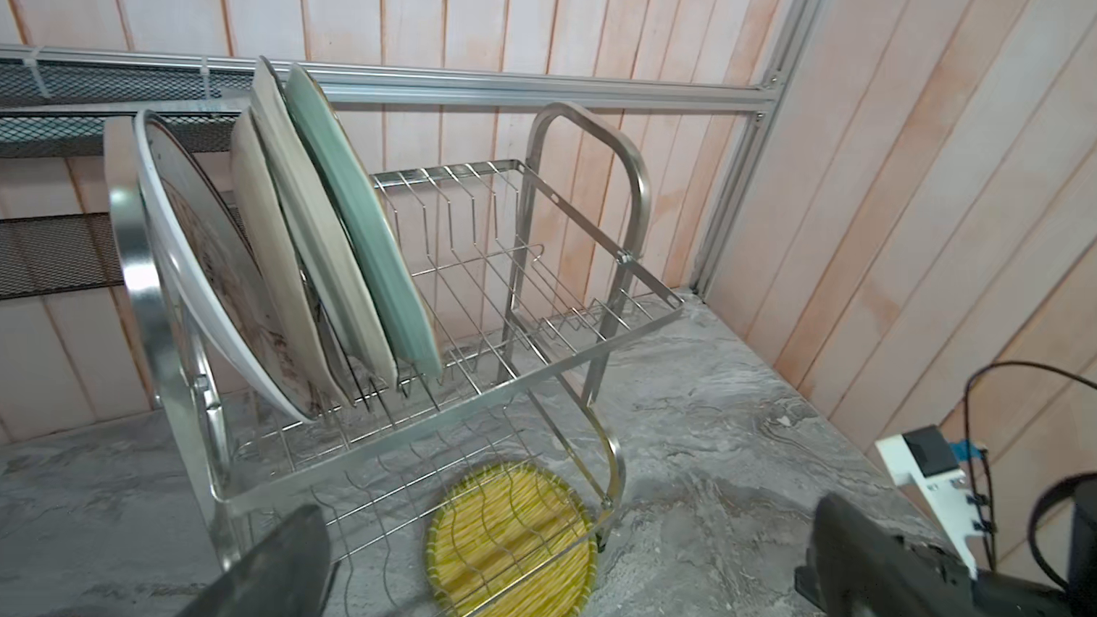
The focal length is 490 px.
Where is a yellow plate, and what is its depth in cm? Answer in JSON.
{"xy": [513, 517], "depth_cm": 54.6}
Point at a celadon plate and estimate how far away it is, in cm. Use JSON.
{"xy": [339, 164], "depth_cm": 22.4}
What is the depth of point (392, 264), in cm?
23.3
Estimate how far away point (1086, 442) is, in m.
0.574
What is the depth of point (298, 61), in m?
0.479
